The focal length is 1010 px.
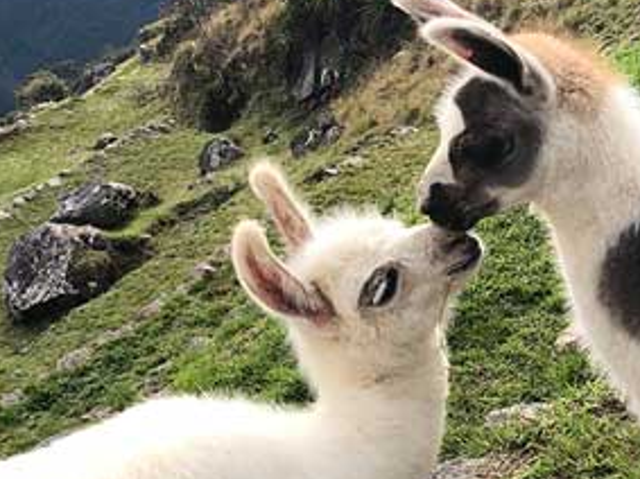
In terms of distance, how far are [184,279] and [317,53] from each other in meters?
14.8

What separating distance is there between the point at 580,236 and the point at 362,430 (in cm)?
96

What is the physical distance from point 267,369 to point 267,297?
4.36m

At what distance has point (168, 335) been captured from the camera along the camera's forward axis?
11640mm

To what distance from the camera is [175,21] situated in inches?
1820

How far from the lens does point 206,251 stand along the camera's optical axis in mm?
15125

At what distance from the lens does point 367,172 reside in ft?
42.0

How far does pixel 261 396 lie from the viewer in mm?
7000

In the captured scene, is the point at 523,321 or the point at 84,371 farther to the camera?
the point at 84,371

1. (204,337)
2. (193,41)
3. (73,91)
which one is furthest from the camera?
(73,91)

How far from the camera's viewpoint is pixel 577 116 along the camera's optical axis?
10.3 feet

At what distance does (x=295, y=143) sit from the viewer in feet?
75.2

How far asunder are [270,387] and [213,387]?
2.98 feet

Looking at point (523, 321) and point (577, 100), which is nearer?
point (577, 100)

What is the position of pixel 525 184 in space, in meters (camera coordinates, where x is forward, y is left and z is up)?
(3.22, -0.66, 0.18)

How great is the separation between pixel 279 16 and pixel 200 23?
11702mm

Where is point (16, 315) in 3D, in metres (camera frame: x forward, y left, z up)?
(16.40, 4.73, -1.18)

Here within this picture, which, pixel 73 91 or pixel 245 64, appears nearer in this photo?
pixel 245 64

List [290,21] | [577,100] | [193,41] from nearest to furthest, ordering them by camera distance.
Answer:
[577,100]
[290,21]
[193,41]

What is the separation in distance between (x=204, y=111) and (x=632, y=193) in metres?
27.2

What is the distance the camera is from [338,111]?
22.2m

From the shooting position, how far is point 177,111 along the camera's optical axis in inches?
1234

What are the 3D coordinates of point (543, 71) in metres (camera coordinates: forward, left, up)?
(3.09, -0.70, 0.52)
